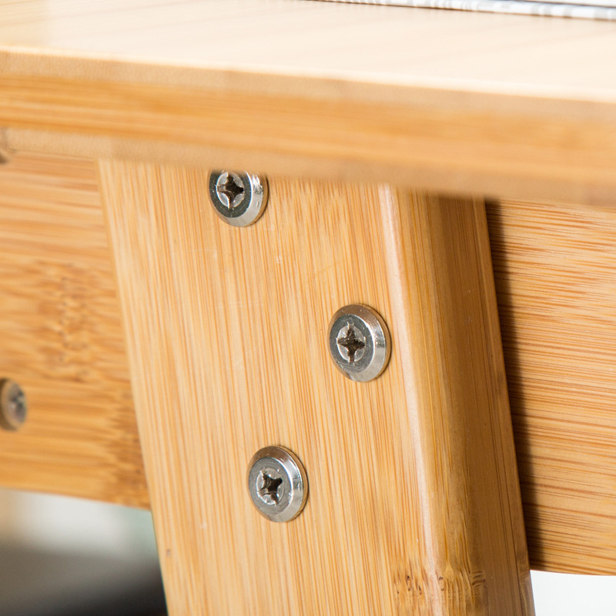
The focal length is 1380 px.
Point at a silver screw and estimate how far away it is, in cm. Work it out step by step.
Pixel: (277, 483)
Edges: (269, 446), (286, 521)
Apparent size = √((286 − 269)² + (521 − 446)²) = 77 px
Actual size ≈ 1.2 cm
Distance from the camera = focal length × actual size ÷ apparent size = 1380 × 1.2 ÷ 77 = 21.5 cm
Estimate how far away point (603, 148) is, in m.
0.147
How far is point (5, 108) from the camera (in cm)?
19.0
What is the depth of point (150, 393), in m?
0.240
